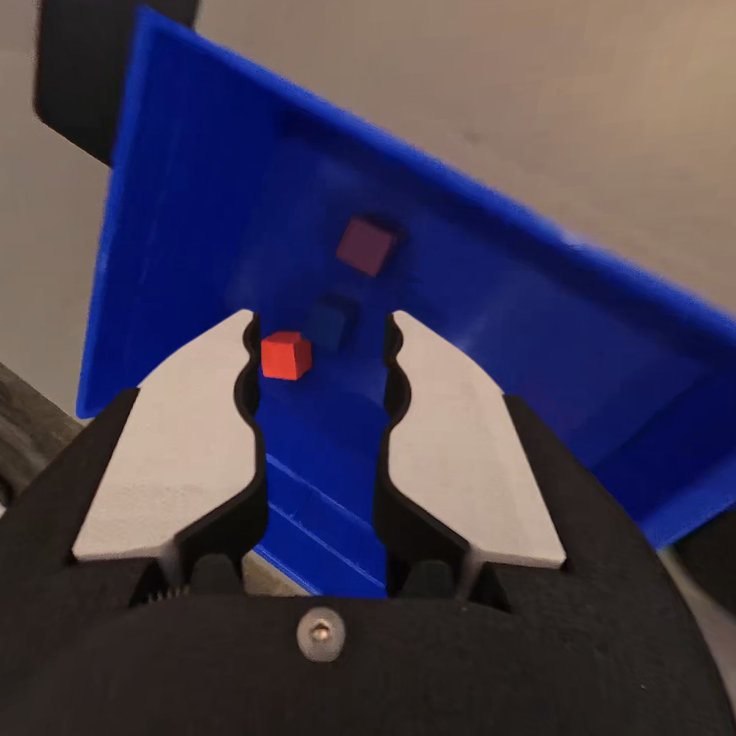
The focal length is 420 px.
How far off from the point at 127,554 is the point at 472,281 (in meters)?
0.214

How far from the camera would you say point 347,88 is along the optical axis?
21.4 cm

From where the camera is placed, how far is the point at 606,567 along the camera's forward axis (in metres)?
0.067

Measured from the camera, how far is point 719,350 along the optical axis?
21.7cm

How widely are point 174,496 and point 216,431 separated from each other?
1.6cm

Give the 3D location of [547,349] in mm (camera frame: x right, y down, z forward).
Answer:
(97, -12, 241)

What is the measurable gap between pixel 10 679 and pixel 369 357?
237 millimetres

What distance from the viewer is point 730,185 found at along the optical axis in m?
0.191

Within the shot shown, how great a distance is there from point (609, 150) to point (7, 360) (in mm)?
542

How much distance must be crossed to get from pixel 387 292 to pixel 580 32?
146mm

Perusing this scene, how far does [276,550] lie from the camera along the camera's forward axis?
23.6cm

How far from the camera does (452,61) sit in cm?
19.7

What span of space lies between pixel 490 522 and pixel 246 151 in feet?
0.745

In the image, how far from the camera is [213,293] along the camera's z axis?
280 millimetres

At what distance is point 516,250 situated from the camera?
8.80 inches

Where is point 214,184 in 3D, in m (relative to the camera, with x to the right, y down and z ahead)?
(-0.084, -0.101, 0.214)

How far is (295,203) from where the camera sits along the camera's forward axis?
0.247 metres

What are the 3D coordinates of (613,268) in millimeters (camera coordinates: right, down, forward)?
(69, -29, 126)
